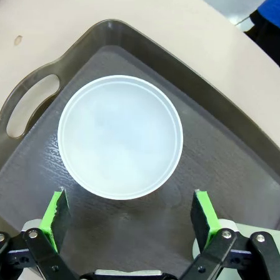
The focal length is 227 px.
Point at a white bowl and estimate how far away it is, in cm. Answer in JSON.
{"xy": [120, 136], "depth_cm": 24.5}
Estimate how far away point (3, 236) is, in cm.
8.6
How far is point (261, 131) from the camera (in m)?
0.255
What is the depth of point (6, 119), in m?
0.215
